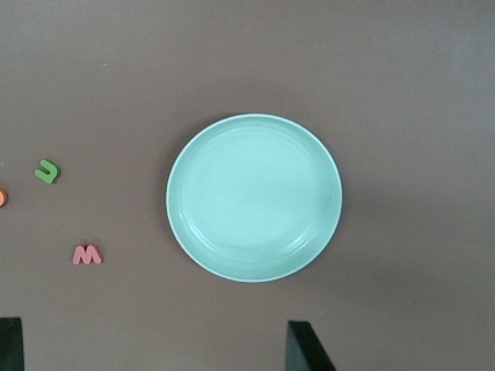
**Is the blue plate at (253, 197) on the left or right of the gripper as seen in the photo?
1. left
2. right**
2

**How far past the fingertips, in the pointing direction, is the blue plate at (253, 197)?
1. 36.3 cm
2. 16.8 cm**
1

